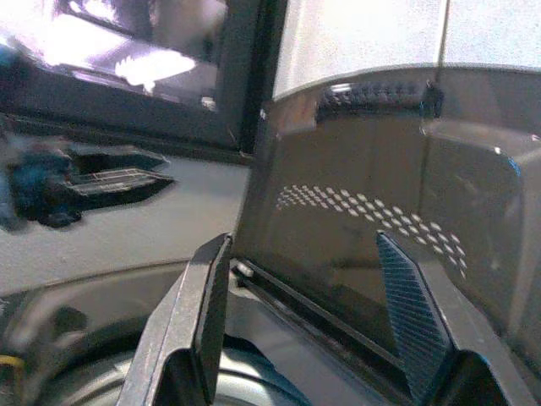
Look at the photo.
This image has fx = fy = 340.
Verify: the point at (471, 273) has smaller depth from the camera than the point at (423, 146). Yep
